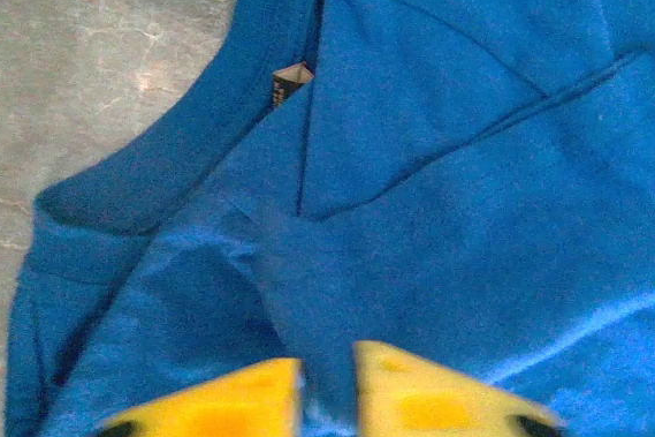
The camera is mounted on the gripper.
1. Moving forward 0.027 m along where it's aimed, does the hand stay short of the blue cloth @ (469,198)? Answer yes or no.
Yes
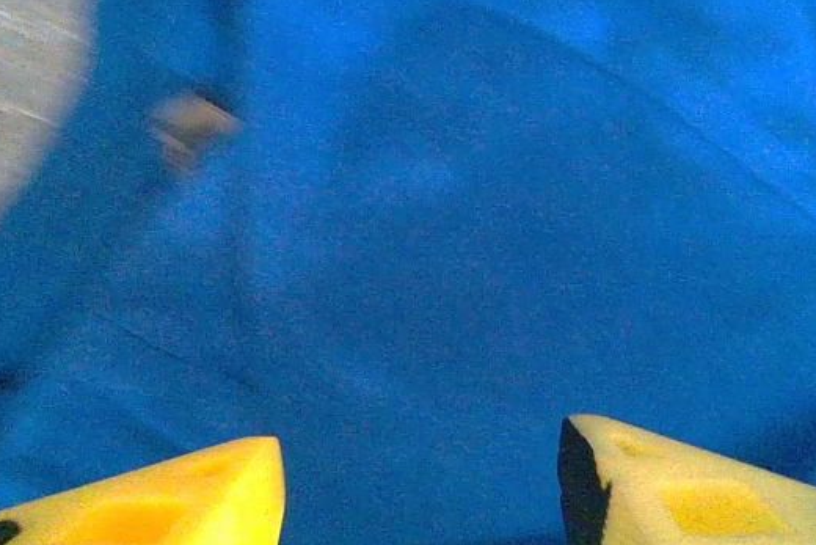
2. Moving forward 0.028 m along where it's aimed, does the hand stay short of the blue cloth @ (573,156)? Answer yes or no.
Yes
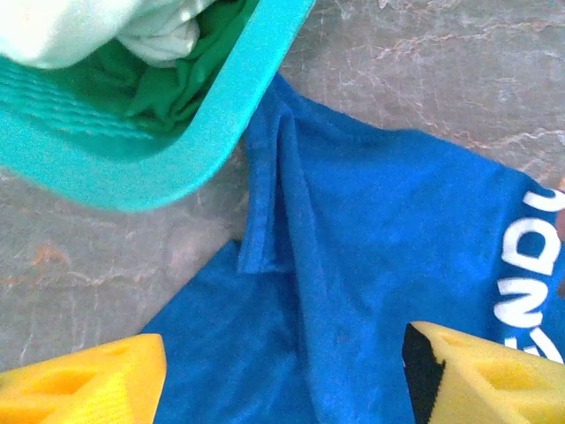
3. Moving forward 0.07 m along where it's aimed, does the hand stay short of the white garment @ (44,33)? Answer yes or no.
No
